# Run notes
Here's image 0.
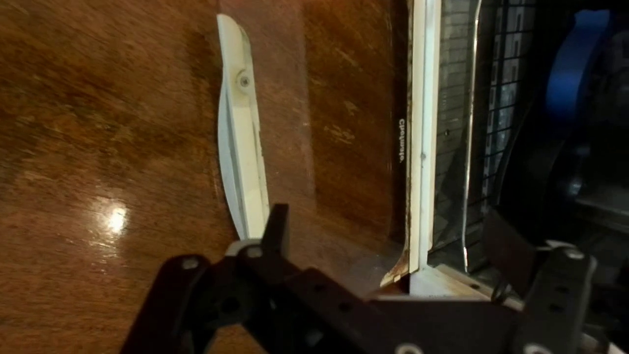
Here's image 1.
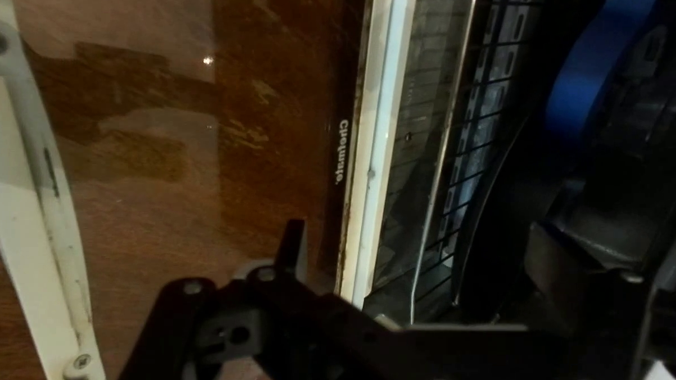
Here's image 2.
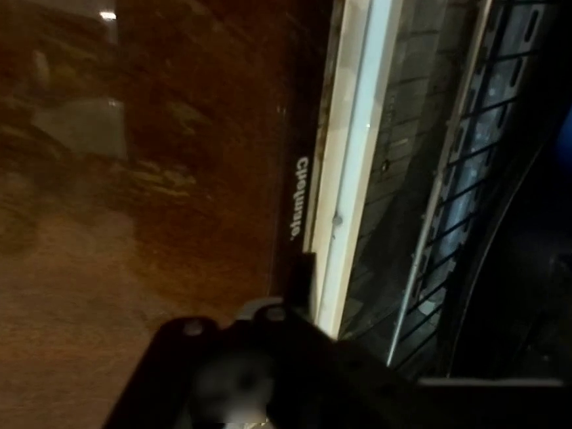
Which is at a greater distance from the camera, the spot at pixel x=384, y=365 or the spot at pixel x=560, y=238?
the spot at pixel x=560, y=238
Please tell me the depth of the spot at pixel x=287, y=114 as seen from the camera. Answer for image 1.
about 226 mm
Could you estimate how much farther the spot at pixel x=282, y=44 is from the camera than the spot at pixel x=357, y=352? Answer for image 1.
about 127 mm
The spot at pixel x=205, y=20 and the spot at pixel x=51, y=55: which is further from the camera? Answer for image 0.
the spot at pixel x=205, y=20
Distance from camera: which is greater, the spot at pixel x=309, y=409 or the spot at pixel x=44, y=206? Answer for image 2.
the spot at pixel x=44, y=206
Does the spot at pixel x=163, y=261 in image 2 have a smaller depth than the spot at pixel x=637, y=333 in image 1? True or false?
false
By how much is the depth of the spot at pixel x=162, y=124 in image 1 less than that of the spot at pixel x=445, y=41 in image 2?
42 mm
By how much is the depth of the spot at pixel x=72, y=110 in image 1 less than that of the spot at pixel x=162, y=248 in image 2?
38 mm
